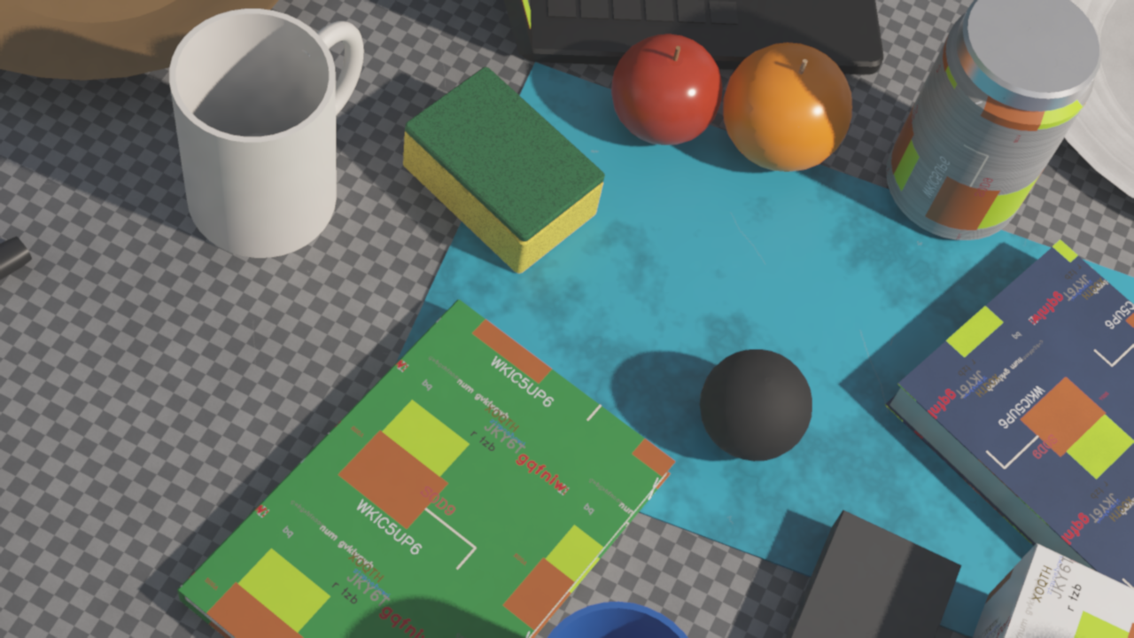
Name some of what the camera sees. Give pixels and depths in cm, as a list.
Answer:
- book (437, 504): 85.7 cm
- mug (259, 97): 93.4 cm

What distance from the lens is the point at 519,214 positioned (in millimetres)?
913

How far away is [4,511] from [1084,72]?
57.0cm

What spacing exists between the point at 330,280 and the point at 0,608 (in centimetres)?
23.4

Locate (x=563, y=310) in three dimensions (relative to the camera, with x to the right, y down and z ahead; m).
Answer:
(-0.002, -0.004, 0.935)

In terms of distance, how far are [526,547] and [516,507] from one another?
0.02m

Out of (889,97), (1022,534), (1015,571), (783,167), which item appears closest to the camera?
(1015,571)

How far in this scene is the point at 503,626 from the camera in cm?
83.1

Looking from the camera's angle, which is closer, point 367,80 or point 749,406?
point 749,406

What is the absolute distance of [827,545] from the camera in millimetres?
863

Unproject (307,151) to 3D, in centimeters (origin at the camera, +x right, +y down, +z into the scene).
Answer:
(-12.7, -8.2, 86.4)

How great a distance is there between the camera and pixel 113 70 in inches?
37.36

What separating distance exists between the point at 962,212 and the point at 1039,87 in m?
0.11

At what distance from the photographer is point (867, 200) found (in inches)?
38.98

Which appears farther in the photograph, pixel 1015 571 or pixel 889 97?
pixel 889 97

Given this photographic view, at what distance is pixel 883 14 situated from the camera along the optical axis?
1.06 m

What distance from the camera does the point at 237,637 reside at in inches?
32.08

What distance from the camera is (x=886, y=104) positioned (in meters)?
1.03
